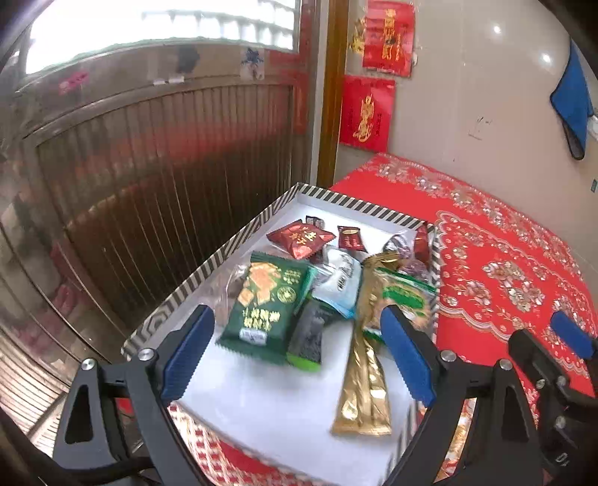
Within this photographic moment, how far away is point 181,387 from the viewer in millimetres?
65

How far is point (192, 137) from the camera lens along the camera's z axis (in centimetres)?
36.0

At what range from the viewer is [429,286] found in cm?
19.4

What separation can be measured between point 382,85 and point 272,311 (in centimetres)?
74.5

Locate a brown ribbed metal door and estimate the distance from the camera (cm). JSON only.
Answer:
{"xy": [168, 180], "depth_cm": 35.8}

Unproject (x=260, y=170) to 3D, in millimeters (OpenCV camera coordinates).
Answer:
(-94, -199, 572)

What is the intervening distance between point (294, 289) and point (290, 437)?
0.12 m

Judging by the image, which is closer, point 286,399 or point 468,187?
point 286,399

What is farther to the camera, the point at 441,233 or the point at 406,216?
the point at 441,233

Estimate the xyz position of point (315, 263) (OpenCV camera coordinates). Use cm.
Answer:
(2.0, 1.8, 24.2)

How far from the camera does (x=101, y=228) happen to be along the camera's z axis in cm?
27.1

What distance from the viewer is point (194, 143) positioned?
0.37 meters

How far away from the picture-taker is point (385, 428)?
118 mm

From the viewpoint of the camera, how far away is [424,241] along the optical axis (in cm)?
25.3

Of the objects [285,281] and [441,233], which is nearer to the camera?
[285,281]

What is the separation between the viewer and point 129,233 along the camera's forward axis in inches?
12.77

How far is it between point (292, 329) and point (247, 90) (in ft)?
1.57

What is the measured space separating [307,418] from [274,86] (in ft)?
2.03
